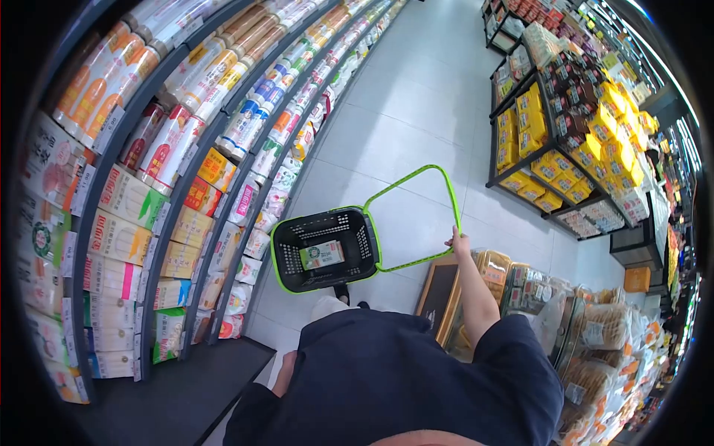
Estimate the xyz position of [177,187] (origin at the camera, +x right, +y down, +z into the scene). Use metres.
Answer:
(-0.547, -0.098, 0.503)

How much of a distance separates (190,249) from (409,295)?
138.4 centimetres

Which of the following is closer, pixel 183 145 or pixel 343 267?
pixel 183 145

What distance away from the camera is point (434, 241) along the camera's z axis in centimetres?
162.6

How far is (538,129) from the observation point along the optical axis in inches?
44.06

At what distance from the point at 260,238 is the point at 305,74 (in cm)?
100.4

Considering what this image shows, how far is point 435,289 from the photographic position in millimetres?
1280

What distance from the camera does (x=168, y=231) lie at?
0.485m

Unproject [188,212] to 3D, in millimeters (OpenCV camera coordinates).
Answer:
(-633, -31, 648)

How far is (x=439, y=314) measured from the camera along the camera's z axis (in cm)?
112.4

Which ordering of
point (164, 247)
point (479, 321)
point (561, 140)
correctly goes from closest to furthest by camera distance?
point (479, 321) → point (164, 247) → point (561, 140)

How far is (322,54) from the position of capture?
1090mm

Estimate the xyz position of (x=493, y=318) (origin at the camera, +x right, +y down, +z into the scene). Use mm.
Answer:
(271, 204, 387)

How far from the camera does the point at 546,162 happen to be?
1.170 meters

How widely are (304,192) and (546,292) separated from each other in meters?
1.544

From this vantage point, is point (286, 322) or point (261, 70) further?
point (286, 322)

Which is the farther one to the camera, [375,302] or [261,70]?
[375,302]

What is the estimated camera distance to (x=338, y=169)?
165.4cm

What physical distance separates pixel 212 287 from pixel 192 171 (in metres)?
0.660

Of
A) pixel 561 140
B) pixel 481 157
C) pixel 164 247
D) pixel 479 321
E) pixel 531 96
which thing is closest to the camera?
pixel 479 321

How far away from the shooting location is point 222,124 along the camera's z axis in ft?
1.954

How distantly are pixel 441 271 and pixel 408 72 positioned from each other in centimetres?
199.0

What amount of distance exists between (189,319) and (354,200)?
1.299 meters
